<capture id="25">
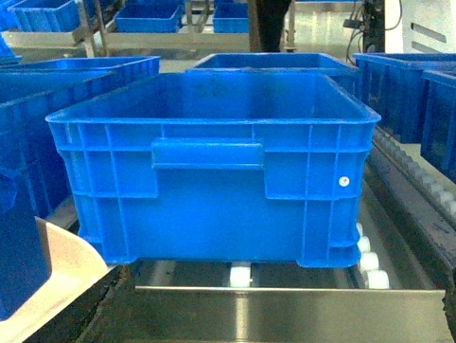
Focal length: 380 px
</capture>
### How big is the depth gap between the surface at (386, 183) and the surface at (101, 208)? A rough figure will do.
Estimated 19 cm.

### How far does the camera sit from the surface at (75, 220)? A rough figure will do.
Depth: 48 cm.

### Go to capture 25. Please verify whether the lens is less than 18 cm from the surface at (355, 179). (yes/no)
no

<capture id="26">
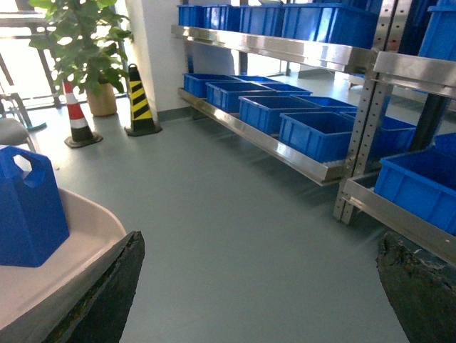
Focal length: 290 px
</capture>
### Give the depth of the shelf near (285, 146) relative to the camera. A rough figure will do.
Its depth is about 157 cm.

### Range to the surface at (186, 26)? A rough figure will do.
That's 216 cm.

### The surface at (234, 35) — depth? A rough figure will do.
Looks like 168 cm.

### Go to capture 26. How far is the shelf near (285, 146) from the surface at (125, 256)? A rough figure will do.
Somewhere around 153 cm.

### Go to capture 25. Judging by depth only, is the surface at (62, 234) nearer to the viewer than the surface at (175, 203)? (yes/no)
yes

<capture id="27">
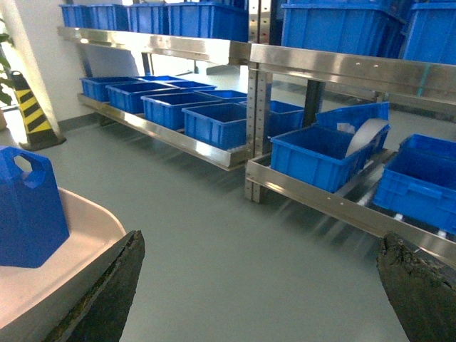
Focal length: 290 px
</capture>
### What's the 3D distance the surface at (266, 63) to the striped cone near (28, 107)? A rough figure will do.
My estimate is 202 cm.

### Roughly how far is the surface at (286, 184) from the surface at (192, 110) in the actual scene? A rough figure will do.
I get 77 cm.

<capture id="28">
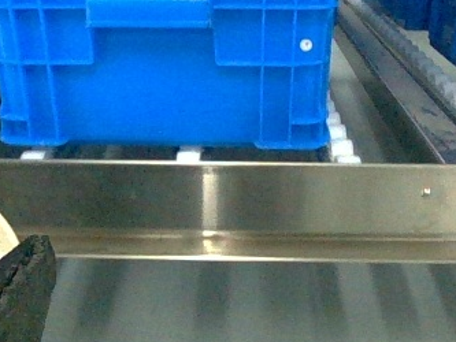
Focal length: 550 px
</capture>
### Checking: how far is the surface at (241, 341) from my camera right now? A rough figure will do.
Depth: 77 cm.

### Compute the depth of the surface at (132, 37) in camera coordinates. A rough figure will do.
Its depth is about 46 cm.

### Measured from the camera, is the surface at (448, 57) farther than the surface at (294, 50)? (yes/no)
yes

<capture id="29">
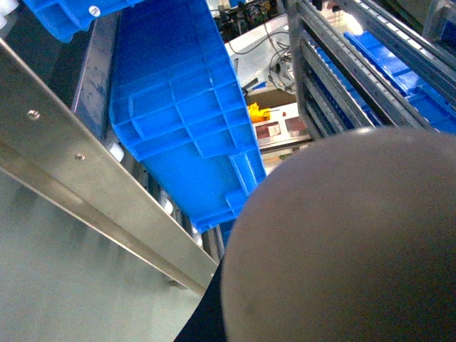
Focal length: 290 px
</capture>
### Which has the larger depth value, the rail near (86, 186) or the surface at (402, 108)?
The surface at (402, 108) lies farther out.

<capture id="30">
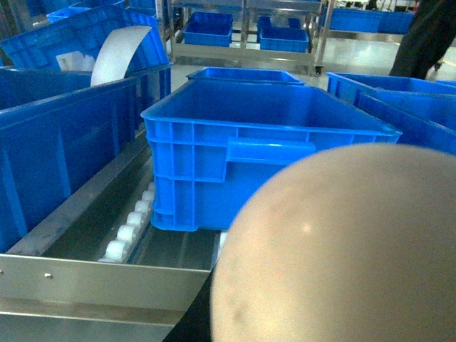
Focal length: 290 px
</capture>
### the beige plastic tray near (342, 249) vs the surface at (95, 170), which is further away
The surface at (95, 170), I'd say.

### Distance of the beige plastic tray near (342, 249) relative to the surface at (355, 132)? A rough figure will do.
~31 cm

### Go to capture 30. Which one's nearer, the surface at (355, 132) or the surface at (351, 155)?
Going with the surface at (351, 155).

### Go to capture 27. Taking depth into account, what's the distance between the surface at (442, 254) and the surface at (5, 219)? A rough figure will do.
My estimate is 121 cm.

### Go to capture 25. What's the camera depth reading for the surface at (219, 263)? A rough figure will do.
43 cm.

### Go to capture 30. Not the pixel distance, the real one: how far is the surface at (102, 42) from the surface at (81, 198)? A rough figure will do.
48 cm

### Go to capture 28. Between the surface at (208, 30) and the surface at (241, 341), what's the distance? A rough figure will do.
My estimate is 47 cm.

